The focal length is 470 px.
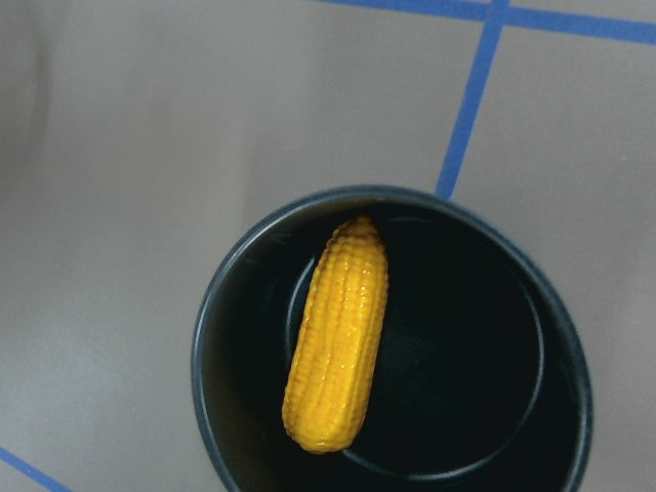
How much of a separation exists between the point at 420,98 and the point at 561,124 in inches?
3.03

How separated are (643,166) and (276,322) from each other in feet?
0.719

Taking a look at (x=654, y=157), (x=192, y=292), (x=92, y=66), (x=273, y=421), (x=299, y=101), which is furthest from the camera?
(x=92, y=66)

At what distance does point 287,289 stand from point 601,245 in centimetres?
17.8

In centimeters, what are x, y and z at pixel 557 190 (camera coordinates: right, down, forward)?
(12.3, -2.9, 25.3)

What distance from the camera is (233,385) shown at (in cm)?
25.7

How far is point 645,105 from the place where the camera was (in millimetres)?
238

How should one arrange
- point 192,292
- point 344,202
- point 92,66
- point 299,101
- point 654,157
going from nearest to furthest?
point 344,202, point 654,157, point 299,101, point 192,292, point 92,66

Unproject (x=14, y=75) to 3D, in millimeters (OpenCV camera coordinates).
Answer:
(-256, -138, 385)

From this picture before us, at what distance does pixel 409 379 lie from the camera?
0.281 metres

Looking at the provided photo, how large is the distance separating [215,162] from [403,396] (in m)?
0.195

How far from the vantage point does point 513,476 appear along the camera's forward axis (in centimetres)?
24.8

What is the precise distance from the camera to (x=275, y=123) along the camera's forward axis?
308 millimetres

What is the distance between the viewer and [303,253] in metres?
0.286

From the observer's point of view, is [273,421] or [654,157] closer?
[654,157]

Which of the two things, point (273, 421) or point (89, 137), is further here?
point (89, 137)

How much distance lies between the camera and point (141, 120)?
343mm

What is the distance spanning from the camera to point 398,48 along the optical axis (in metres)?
0.279

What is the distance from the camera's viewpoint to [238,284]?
0.789ft

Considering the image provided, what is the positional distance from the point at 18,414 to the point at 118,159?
238 millimetres

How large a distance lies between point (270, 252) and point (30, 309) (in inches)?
10.35

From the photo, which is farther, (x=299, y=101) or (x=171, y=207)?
(x=171, y=207)

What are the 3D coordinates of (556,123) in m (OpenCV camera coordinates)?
(0.122, -0.064, 0.252)
